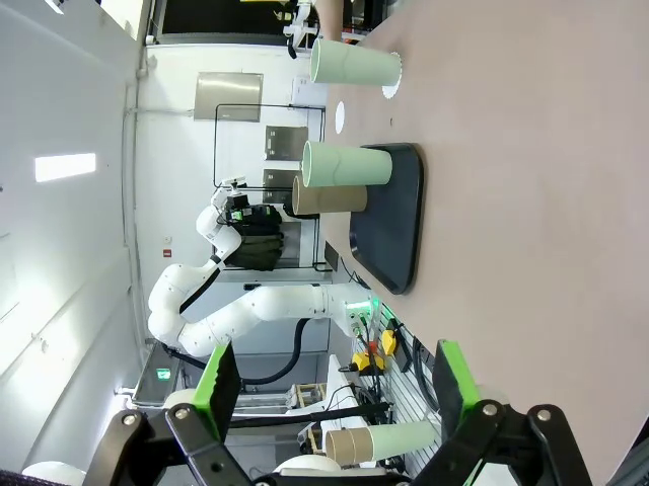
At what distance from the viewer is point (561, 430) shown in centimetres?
8.0

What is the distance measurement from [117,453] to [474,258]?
43.1 centimetres

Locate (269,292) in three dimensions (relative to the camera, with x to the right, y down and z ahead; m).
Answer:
(-0.170, 0.107, 1.073)

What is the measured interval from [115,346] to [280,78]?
366.2cm

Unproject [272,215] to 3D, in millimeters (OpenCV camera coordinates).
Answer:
(-648, -486, 4314)

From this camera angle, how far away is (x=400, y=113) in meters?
0.63

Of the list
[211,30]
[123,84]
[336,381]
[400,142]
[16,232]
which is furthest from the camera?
[211,30]

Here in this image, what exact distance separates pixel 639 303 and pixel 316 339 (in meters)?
4.76

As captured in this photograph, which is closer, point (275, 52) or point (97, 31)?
point (97, 31)

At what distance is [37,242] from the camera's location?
1.92m

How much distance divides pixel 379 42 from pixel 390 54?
0.421ft

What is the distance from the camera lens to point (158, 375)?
443.9 centimetres

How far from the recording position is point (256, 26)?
389.6 cm

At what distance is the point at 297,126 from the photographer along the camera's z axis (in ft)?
14.05

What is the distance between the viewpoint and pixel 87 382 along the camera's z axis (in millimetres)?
2630

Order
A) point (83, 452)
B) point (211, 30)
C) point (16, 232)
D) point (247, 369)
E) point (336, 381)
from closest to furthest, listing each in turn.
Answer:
point (336, 381) → point (16, 232) → point (83, 452) → point (211, 30) → point (247, 369)

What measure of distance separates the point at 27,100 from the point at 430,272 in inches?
97.13

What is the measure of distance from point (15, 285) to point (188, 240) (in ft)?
8.89

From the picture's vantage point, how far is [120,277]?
3.65 metres

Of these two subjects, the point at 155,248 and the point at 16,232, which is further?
the point at 155,248

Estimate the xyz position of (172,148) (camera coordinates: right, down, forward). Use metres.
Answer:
(-1.841, -1.290, 3.999)

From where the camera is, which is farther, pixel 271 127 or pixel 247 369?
pixel 247 369

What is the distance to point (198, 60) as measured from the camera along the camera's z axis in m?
3.81
